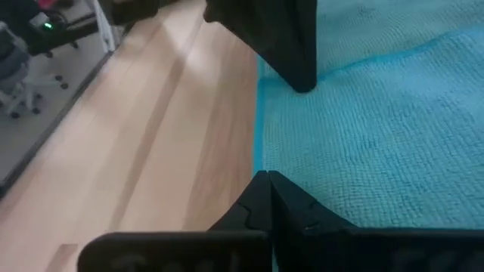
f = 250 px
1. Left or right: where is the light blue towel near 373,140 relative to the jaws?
Right
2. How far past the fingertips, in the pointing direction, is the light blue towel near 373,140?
Around 1.2 cm
